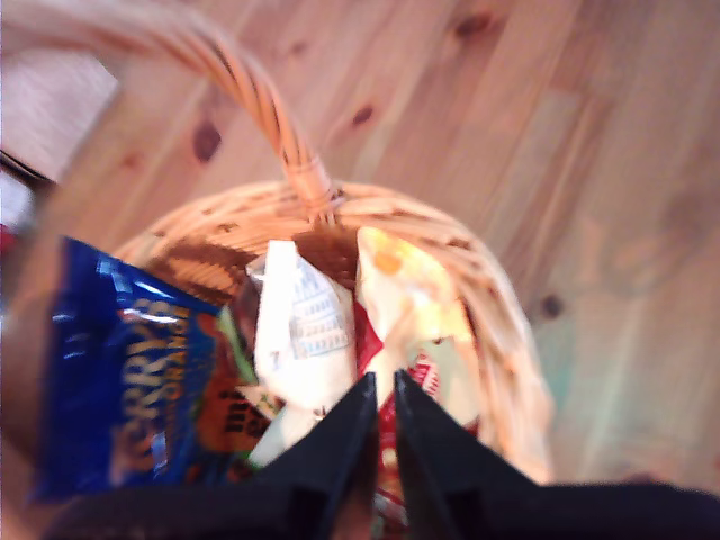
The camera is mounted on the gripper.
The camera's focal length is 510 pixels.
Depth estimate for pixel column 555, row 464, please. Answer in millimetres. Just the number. 267
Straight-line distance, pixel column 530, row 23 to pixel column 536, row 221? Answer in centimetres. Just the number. 16.1
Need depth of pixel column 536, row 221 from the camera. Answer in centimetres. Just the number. 31.8
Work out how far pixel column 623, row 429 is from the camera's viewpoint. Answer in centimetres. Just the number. 26.5
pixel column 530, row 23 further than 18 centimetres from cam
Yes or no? yes
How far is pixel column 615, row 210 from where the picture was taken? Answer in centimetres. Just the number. 30.7
